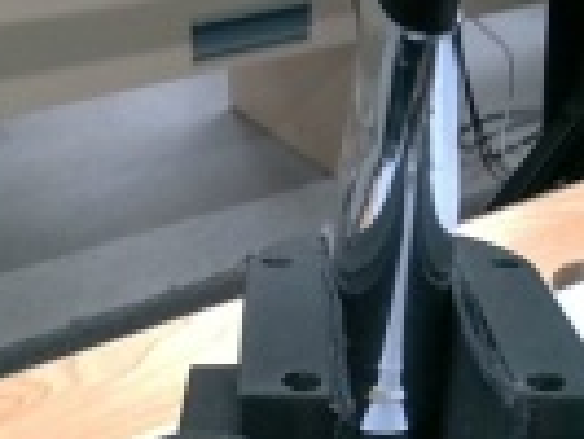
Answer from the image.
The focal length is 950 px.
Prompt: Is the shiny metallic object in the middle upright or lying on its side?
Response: upright

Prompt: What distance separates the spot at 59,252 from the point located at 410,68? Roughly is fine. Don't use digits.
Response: Five feet.

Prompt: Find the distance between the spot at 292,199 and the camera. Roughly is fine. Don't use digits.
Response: Six feet.

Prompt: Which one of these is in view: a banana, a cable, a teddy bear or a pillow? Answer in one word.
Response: cable

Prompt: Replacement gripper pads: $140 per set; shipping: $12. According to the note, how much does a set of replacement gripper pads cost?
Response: $140

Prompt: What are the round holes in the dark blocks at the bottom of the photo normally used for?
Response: holding screws or bolts

